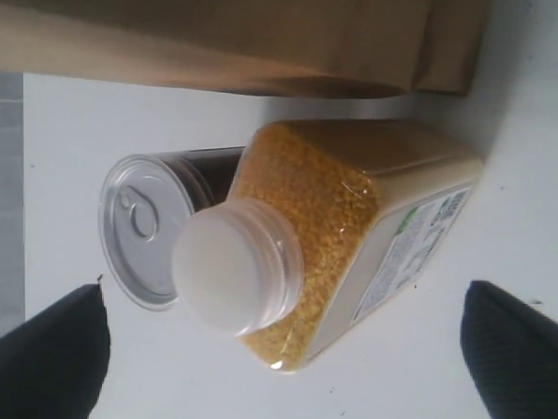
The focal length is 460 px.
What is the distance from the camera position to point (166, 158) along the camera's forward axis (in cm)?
21.0

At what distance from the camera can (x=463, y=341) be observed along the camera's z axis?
120 millimetres

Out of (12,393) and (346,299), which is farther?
(346,299)

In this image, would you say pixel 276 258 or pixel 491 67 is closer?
pixel 276 258

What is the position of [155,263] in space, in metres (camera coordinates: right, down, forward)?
(-0.059, 0.026, 0.222)

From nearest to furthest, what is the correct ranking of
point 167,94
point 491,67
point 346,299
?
point 346,299 < point 491,67 < point 167,94

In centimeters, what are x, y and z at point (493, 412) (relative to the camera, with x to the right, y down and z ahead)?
(4.8, 4.5, 10.6)

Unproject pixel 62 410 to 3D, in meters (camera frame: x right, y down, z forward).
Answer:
(-0.046, 0.042, 0.099)

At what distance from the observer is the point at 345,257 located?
143mm

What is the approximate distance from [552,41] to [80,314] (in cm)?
22.6

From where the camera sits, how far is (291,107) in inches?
12.11

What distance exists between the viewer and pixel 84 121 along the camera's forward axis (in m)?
0.468

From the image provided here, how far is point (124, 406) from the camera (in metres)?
0.483

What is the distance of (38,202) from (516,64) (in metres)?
0.522

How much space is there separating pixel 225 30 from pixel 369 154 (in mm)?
84

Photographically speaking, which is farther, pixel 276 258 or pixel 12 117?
pixel 12 117

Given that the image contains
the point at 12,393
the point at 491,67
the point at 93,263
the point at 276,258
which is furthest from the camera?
the point at 93,263

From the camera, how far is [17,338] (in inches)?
3.53

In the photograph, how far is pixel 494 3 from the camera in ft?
0.733

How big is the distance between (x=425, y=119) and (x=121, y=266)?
0.180m

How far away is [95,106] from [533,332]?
1.458 ft

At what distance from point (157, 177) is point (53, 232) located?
389 mm

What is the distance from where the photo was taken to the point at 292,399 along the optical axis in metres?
0.339
